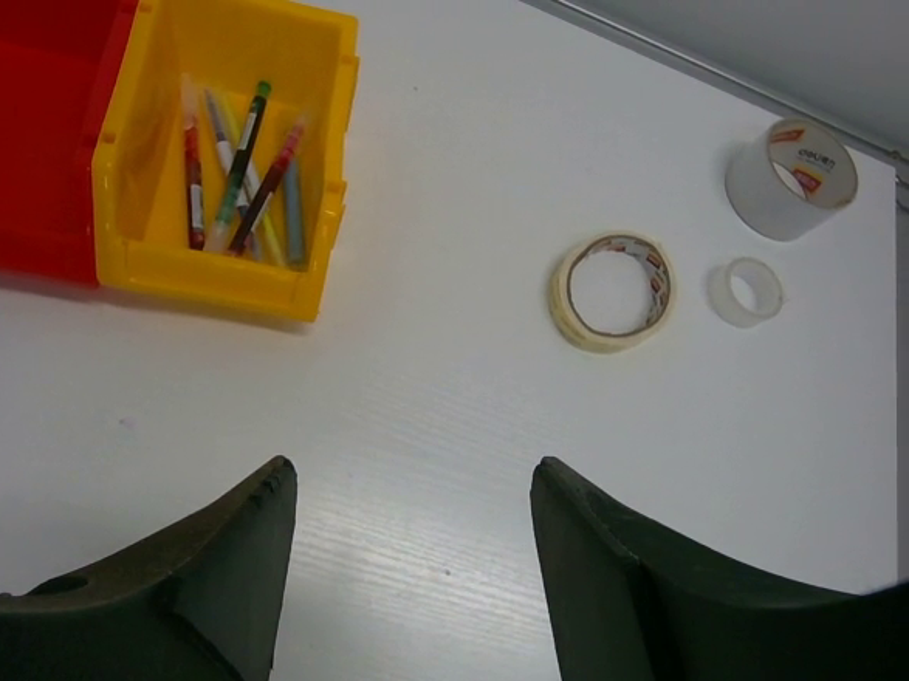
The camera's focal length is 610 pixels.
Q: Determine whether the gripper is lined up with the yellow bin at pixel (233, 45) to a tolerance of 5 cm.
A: no
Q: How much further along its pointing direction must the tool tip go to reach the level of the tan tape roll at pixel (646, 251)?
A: about 28.1 cm
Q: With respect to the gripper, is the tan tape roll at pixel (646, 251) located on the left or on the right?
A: right
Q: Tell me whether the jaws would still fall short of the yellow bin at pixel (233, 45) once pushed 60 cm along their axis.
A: no
